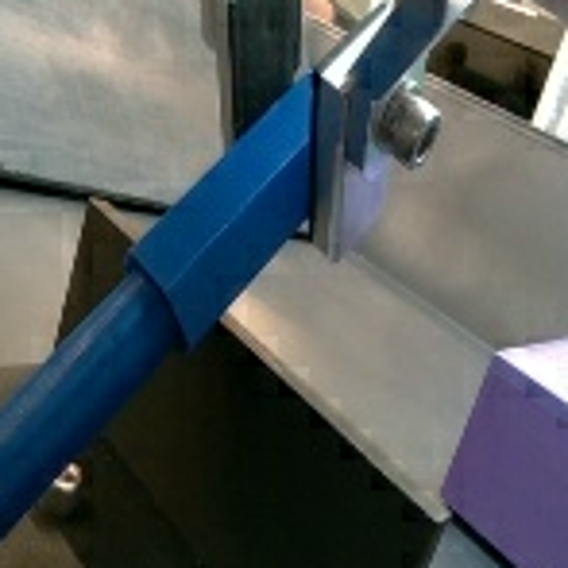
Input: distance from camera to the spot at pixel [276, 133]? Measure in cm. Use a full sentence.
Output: Measured from the camera, the spot at pixel [276, 133] is 13.3 cm away.
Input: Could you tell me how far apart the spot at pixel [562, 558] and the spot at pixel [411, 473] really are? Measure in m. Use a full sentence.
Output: The vector from the spot at pixel [562, 558] to the spot at pixel [411, 473] has a length of 0.065 m.
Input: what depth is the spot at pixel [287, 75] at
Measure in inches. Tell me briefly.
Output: The spot at pixel [287, 75] sits 6.0 in from the camera.
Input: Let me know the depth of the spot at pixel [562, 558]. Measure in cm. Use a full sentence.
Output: The z-distance from the camera to the spot at pixel [562, 558] is 21.4 cm.
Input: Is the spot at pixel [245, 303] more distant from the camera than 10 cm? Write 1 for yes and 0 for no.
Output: 1
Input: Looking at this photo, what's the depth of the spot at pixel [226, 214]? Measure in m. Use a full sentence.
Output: From the lens, the spot at pixel [226, 214] is about 0.126 m away.
